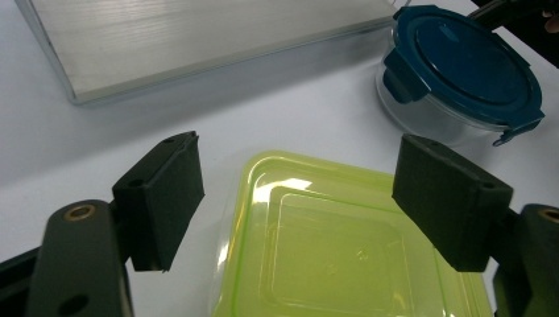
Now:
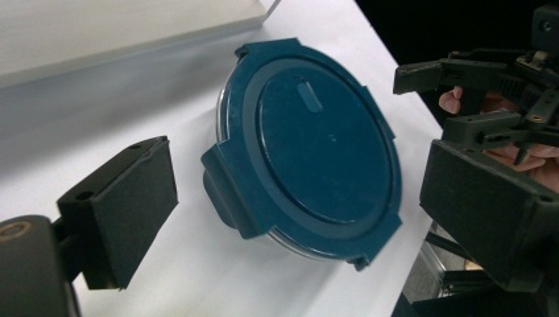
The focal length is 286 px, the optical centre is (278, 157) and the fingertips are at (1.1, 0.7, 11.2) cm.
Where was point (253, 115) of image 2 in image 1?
[414, 41]
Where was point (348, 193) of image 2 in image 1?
[496, 86]
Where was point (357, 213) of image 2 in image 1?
[508, 97]
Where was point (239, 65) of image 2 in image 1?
[399, 17]
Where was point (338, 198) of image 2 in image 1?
[490, 88]
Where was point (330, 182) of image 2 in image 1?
[480, 80]
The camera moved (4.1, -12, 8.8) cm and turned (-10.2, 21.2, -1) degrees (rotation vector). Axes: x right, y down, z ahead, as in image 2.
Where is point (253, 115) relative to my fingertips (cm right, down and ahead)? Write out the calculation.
Same point in image 1: (414, 41)
Lens distortion: small
Without the rotation = (414, 41) rotated by (10.2, -21.2, 1) degrees = (308, -6)
Shift in y = -6 − 115 = -121 px
Pixels from centre = -6 − 157 = -163 px
Depth = (focal length × move down − pixels from centre × move ahead) ÷ shift = (286 × (-12) − (-163) × 8.8) ÷ (-121) = (-3432 − (-1434.4)) ÷ (-121) = -1997.6 ÷ (-121) = 16.5 cm
Right of the camera = (x − centre x) × depth ÷ focal length = (253 − 278) × 16.5 ÷ 286 = -1.4 cm
Down from the camera = (y − centre y) × depth ÷ focal length = (115 − 157) × 16.5 ÷ 286 = -2.4 cm
Offset = (right, down, depth) − fingertips = (-1.4, -2.4, 16.5) − (1.1, 0.7, 11.2) = (-2.5, -3.1, 5.3) cm
Between the fingers? no
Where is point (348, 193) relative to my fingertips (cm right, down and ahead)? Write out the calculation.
Same point in image 1: (496, 86)
Lens distortion: small
Without the rotation = (496, 86) rotated by (10.2, -21.2, 1) degrees = (369, 49)
Shift in y = 49 − 193 = -144 px
Pixels from centre = 49 − 157 = -108 px
Depth = (focal length × move down − pixels from centre × move ahead) ÷ shift = (286 × (-12) − (-108) × 8.8) ÷ (-144) = (-3432 − (-950.4)) ÷ (-144) = -2481.6 ÷ (-144) = 17.2 cm
Right of the camera = (x − centre x) × depth ÷ focal length = (348 − 278) × 17.2 ÷ 286 = 4.2 cm
Down from the camera = (y − centre y) × depth ÷ focal length = (193 − 157) × 17.2 ÷ 286 = 2.2 cm
Offset = (right, down, depth) − fingertips = (4.2, 2.2, 17.2) − (1.1, 0.7, 11.2) = (3.1, 1.5, 6.0) cm
Between the fingers? no
